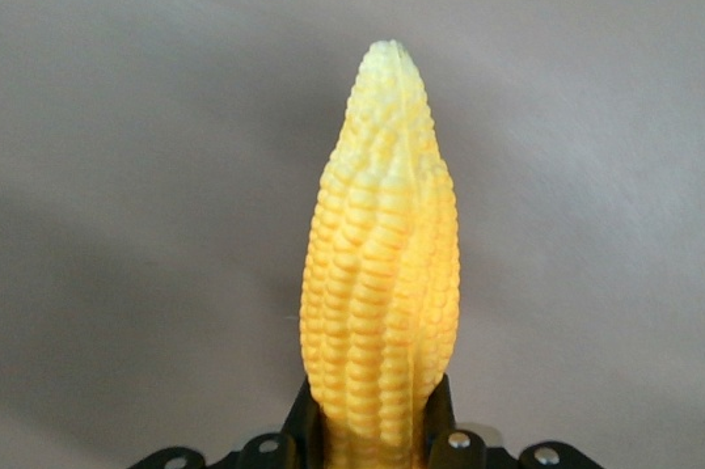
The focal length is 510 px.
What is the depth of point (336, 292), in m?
0.122
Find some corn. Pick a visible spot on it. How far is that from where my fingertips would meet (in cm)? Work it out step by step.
Where the fingertips would meet: at (377, 400), depth ≈ 16.4 cm
Corn: at (379, 304), depth ≈ 12.2 cm
Ahead = object depth - fingertip depth = 12.2 - 16.4 = -4.2 cm
Right of the fingertips ≈ 0.3 cm
Down from the fingertips ≈ -3.8 cm
Straight-line distance = √(ahead² + right² + down²) = √((-4.2)² + 0.3² + (-3.8)²) = 5.7 cm
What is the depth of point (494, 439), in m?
0.261
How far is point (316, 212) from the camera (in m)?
0.129
